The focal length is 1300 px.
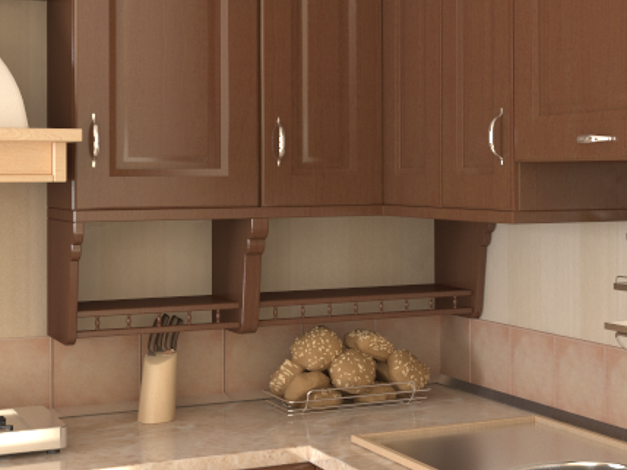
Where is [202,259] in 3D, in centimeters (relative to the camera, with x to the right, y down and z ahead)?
(-26, 6, 321)

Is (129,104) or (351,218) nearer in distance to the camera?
(129,104)

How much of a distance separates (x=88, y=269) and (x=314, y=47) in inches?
29.1

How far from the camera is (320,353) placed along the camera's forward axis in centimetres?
307

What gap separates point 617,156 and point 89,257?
1.42 m

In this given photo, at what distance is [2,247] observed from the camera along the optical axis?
304 cm

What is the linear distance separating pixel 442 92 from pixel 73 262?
859 mm

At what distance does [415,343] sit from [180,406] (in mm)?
639

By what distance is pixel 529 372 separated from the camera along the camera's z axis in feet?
9.89

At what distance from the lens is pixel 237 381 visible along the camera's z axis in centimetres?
324

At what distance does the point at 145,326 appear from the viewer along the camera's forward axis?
316cm

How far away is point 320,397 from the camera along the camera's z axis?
306 centimetres

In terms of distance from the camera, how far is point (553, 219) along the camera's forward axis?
99.1 inches

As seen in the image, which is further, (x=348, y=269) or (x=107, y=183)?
(x=348, y=269)

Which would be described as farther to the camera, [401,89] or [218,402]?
[218,402]

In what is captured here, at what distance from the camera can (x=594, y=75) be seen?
221 cm

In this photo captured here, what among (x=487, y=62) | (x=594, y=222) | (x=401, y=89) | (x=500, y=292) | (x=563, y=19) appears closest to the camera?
(x=563, y=19)

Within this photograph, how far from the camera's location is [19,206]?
305cm

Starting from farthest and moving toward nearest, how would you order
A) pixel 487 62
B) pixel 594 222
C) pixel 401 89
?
pixel 401 89 > pixel 594 222 > pixel 487 62

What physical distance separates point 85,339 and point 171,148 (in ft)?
1.76

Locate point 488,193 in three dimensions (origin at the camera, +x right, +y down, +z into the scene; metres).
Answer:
(0.35, -0.08, 2.57)

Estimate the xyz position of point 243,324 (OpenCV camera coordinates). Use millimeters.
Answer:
(-156, 203, 3007)

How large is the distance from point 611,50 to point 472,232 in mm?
1118
